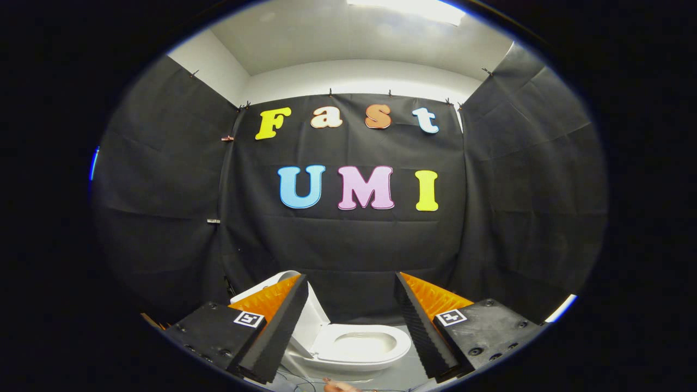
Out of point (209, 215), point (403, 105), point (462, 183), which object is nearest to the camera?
point (209, 215)

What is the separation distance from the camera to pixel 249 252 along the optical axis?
1002mm

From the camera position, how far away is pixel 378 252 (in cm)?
101.4

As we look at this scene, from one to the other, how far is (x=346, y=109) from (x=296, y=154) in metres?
0.605

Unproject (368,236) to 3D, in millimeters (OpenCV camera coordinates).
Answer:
(91, 224, 1028)

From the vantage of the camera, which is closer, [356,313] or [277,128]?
[356,313]

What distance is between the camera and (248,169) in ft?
3.652

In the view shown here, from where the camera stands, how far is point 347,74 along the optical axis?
1.430 meters

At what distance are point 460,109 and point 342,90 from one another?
113.6 cm

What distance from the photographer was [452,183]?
110.6 centimetres

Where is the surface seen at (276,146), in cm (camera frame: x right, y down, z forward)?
(-56.5, -47.9, 117.4)

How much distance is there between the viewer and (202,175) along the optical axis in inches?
35.46

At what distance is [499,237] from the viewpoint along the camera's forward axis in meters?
0.757

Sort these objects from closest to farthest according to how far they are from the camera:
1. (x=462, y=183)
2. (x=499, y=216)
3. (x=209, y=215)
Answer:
(x=499, y=216), (x=209, y=215), (x=462, y=183)

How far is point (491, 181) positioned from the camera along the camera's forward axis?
2.934 ft

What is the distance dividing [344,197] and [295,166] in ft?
1.360

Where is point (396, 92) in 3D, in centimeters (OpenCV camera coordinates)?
(40.6, -120.4, 135.2)

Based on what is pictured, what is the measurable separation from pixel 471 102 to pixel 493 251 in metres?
1.399

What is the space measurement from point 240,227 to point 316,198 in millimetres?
574

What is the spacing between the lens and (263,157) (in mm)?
1149

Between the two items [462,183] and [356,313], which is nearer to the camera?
[356,313]

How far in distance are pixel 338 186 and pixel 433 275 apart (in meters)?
0.910
